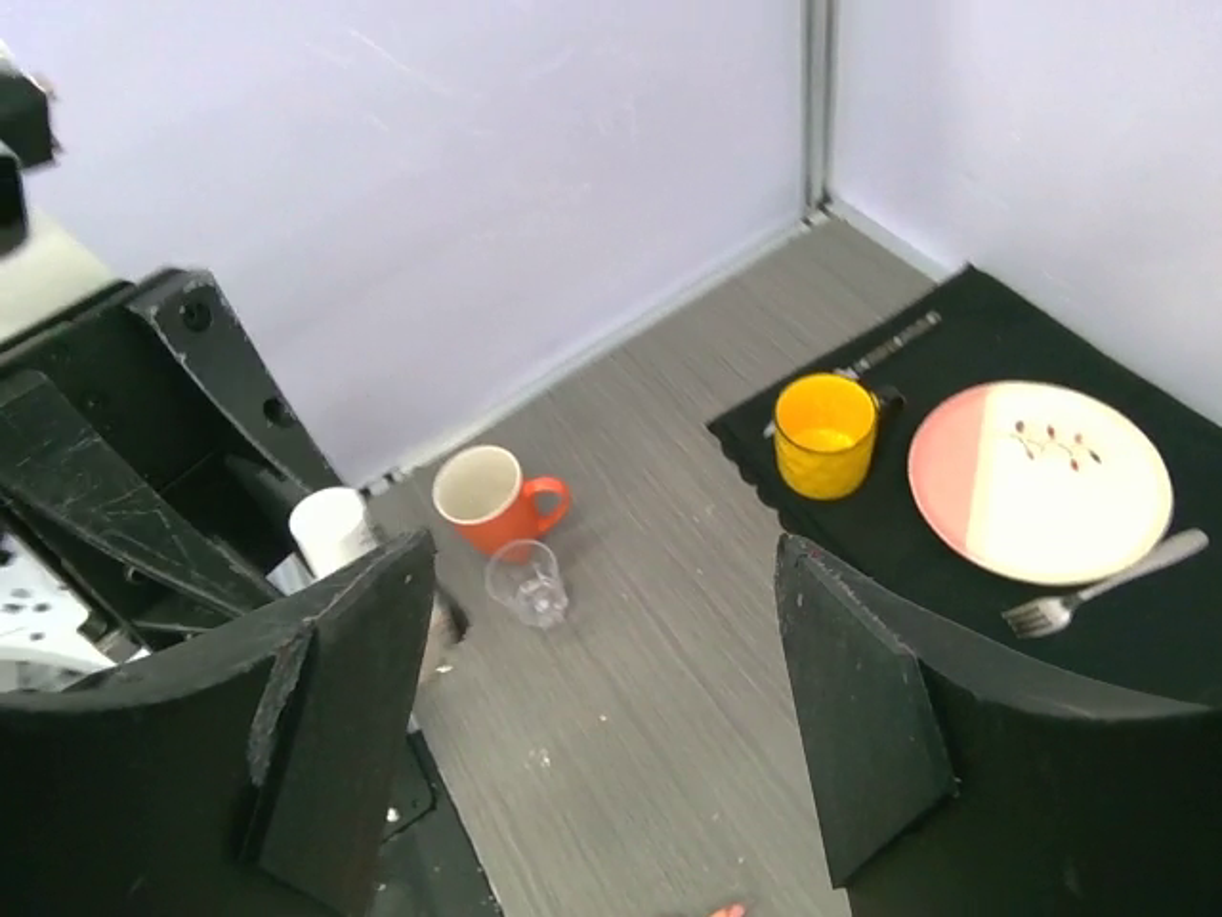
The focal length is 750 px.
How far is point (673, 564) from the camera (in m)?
0.698
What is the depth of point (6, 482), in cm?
16.4
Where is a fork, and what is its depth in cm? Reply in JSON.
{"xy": [1045, 616], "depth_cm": 59.6}
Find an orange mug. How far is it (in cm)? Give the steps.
Pixel: (482, 495)
Opposite edges: (455, 455), (539, 533)
Apparent size = √((539 - 455)² + (533 - 455)²) = 115 px
Physical size ≈ 10.6 cm
Depth = focal length · physical size / apparent size = 750 · 10.6 / 115 = 69.1 cm
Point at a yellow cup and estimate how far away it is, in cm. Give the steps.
Pixel: (825, 415)
Opposite edges: (825, 375), (825, 499)
Apparent size = 499 - 375 = 124 px
Physical size ≈ 11.3 cm
Depth = focal length · physical size / apparent size = 750 · 11.3 / 124 = 68.3 cm
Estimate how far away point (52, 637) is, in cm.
21.2
